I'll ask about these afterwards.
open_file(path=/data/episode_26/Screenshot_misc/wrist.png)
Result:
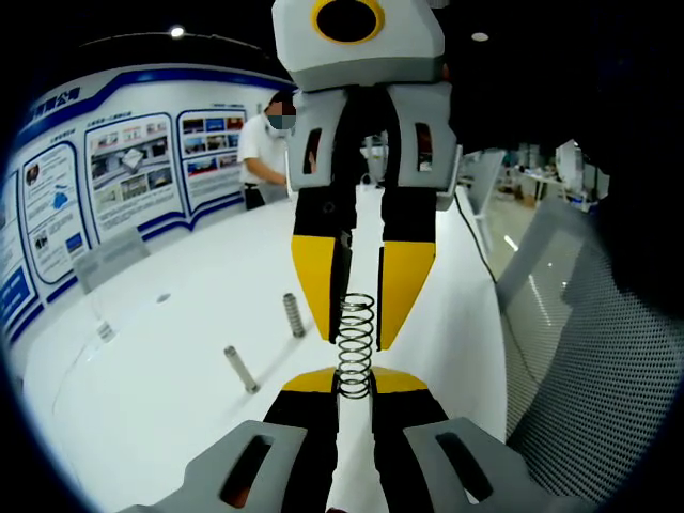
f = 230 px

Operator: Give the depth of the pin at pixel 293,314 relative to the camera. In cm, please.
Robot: 24.8 cm
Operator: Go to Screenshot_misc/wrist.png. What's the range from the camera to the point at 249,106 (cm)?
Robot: 220.3 cm
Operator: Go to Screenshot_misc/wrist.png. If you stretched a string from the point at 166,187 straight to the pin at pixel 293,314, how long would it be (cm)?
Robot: 224.7 cm
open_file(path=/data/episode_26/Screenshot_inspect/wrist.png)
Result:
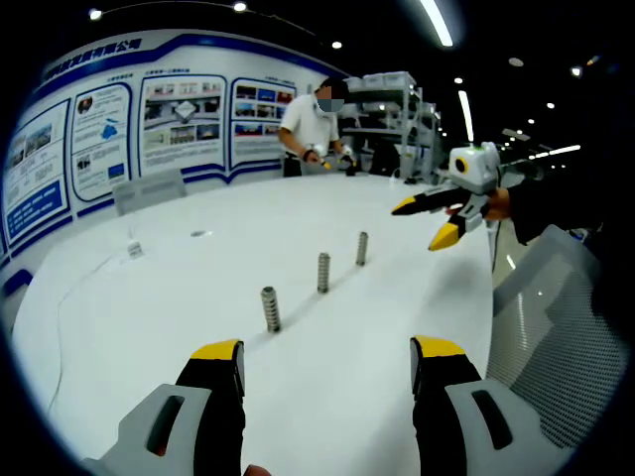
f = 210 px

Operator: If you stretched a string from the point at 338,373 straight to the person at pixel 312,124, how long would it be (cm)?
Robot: 148.6 cm
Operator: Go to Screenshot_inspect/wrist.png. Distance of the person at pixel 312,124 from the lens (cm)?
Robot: 130.6 cm
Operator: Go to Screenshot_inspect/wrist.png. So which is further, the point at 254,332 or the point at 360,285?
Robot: the point at 360,285
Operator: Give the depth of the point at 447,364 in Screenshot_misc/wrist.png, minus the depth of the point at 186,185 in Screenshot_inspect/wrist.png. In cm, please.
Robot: -158.6 cm
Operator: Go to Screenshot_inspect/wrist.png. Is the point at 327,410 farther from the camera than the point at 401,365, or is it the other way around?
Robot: the point at 401,365
